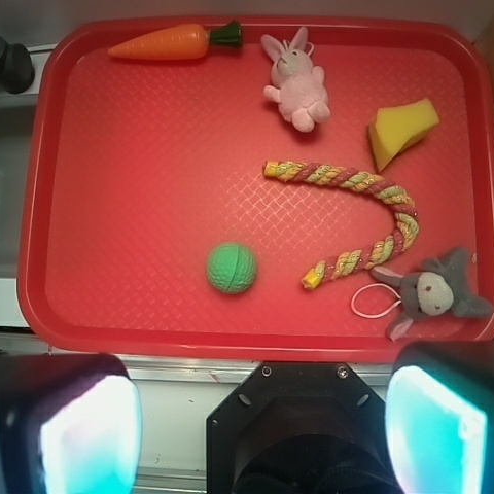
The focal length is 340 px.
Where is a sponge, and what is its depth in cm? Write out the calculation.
Location: (398, 128)
Edge pixels: (372, 146), (429, 101)
Span in the image = sqrt((429 - 372)^2 + (146 - 101)^2) = 73 px
Real span ≈ 6.1 cm
Distance = focal length * real span / span in the image = 340 * 6.1 / 73 = 28.4 cm
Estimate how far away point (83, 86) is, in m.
0.32
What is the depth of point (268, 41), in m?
0.30
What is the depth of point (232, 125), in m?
0.30
